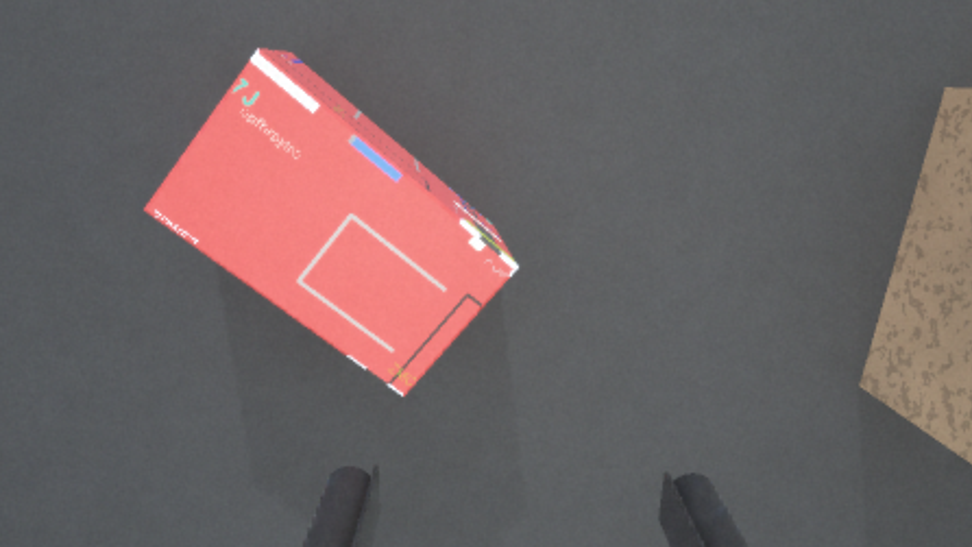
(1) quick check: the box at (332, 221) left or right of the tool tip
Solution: left
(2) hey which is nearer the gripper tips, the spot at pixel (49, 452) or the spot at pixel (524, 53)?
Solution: the spot at pixel (524, 53)
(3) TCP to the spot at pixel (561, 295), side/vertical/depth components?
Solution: right 0.6 inches, up 0.9 inches, forward 3.0 inches
